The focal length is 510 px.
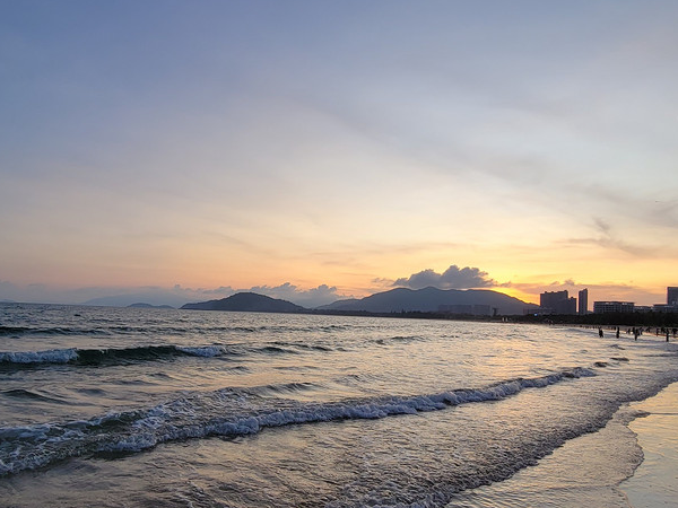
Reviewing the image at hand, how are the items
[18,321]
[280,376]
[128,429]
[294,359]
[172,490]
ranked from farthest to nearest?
[18,321]
[294,359]
[280,376]
[128,429]
[172,490]

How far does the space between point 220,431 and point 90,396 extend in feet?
17.5

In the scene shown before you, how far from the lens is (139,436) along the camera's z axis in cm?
934

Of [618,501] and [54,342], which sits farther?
[54,342]

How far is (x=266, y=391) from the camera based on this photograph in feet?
50.1

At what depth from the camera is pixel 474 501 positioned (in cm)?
696

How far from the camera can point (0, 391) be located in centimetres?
1340

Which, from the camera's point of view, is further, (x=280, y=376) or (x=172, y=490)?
(x=280, y=376)

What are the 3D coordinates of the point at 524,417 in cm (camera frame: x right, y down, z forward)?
(481, 439, 1313)

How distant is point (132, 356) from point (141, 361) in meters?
2.02

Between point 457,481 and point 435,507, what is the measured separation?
49.0 inches

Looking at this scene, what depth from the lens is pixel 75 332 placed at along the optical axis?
3730 centimetres

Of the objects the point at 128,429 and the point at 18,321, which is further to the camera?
the point at 18,321

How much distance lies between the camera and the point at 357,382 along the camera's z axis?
18301mm

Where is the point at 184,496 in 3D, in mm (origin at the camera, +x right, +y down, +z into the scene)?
(-2169, 3432, 6584)

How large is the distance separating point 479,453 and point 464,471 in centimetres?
126

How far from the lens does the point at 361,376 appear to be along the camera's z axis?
1999 centimetres

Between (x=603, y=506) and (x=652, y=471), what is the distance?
245 cm

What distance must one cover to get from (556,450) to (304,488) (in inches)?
221

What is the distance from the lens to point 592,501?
7037 mm

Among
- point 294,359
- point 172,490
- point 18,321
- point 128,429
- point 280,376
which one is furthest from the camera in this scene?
point 18,321

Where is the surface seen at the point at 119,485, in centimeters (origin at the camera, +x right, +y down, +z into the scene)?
(-323, 344, 684)

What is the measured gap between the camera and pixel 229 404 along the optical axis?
507 inches
